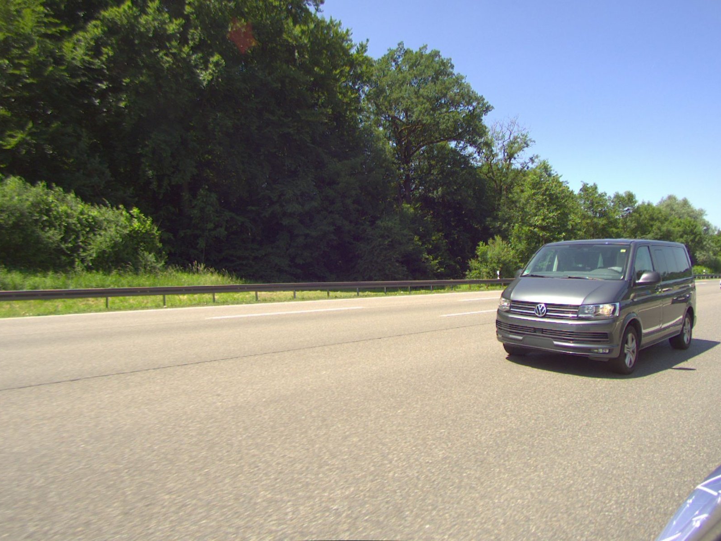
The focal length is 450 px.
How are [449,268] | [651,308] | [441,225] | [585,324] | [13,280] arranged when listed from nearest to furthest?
[585,324] → [651,308] → [13,280] → [449,268] → [441,225]

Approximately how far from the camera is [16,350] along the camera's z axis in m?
7.65

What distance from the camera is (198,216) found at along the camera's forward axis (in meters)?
32.5

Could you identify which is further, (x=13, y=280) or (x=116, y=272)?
(x=116, y=272)

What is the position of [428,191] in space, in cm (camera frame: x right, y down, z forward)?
(800, -897, 5295)

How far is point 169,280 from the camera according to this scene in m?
20.5

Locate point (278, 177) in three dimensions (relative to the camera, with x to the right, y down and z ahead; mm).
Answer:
(-6213, -6775, 33856)

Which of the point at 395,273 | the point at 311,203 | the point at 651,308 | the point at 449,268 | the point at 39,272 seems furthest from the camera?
the point at 449,268

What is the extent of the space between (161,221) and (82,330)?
75.5ft

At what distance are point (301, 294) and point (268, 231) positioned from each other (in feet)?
45.0

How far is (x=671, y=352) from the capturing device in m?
7.87

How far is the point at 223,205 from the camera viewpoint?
36.2 metres

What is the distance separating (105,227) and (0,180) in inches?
268

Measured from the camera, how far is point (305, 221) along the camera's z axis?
3534 centimetres

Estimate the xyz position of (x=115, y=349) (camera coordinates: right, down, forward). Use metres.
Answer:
(-4.34, 1.34, 7.85)

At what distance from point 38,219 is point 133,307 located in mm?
7200

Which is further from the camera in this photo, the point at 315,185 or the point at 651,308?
the point at 315,185

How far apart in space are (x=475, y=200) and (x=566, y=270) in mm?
46330

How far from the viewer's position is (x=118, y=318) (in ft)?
41.4

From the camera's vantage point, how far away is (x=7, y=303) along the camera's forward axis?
15884 mm

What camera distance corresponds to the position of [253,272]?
33268 mm

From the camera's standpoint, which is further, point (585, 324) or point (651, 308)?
point (651, 308)

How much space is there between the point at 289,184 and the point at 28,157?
15866 millimetres
